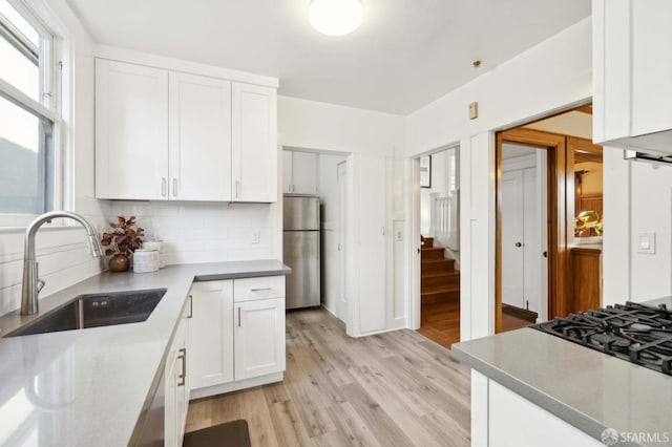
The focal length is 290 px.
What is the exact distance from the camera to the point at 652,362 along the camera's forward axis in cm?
68

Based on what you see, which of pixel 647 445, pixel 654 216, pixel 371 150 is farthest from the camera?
pixel 371 150

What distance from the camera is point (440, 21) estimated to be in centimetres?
176

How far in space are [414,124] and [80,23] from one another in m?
2.88

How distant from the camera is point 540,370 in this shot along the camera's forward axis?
2.25 feet

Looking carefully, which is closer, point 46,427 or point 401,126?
point 46,427

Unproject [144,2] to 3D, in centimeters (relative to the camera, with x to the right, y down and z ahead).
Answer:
(-107, -124, 161)

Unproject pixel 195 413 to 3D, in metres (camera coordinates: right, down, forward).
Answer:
(-0.93, 1.27, 1.91)

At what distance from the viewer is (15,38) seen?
135cm

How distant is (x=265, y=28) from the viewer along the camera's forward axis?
1.84 meters

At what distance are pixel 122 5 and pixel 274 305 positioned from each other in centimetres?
210

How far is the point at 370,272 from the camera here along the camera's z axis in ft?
10.5

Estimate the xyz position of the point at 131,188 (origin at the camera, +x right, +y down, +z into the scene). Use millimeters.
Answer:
(-1476, -254, 2072)

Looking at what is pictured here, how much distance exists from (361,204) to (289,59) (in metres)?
1.56

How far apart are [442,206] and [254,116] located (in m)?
3.85

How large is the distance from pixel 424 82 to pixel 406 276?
2.05m

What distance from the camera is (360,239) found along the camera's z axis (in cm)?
316

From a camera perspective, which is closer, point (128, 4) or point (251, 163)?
point (128, 4)

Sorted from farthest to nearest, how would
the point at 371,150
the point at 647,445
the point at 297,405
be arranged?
1. the point at 371,150
2. the point at 297,405
3. the point at 647,445

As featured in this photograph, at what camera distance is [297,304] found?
4055 millimetres

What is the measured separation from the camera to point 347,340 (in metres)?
3.07

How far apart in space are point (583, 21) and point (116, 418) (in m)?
2.75
